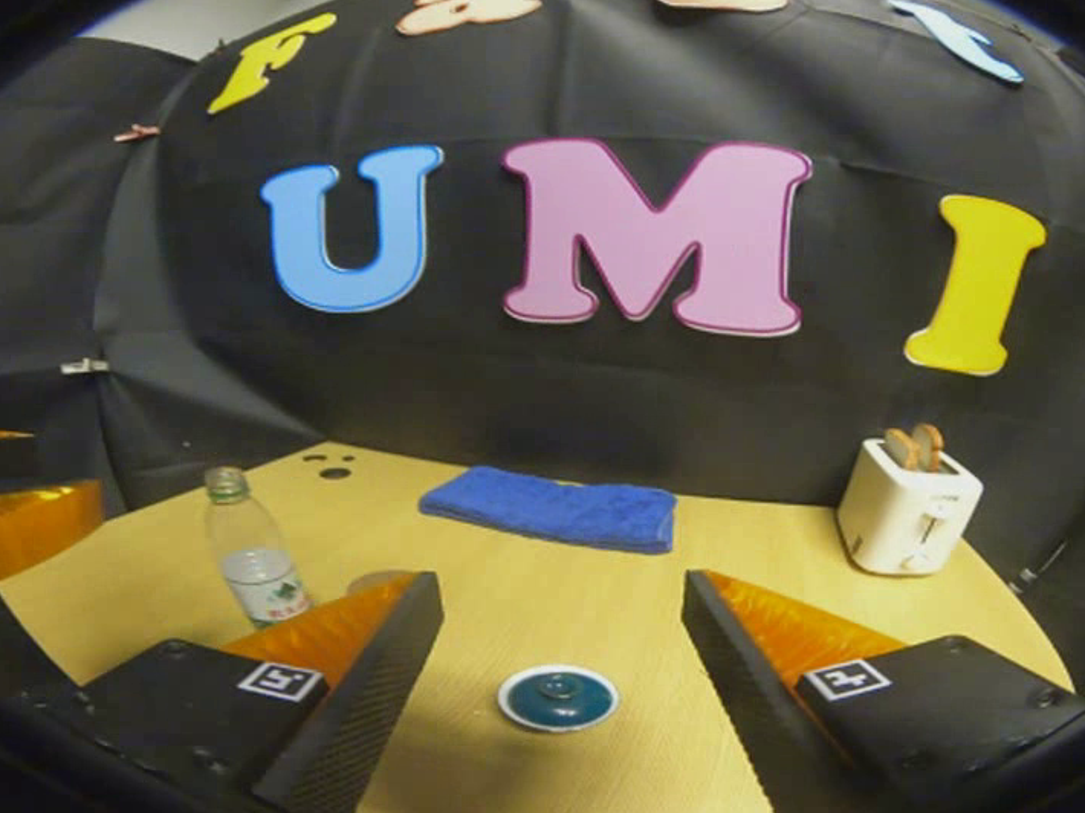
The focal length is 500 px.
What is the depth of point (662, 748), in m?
0.31
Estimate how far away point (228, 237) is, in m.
0.71
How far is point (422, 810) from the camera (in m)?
0.23
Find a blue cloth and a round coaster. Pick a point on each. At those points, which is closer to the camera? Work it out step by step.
Blue cloth: pixel (610, 515), depth ≈ 69.5 cm
Round coaster: pixel (555, 699), depth ≈ 35.9 cm
Depths: 35.9 < 69.5
Closer: round coaster
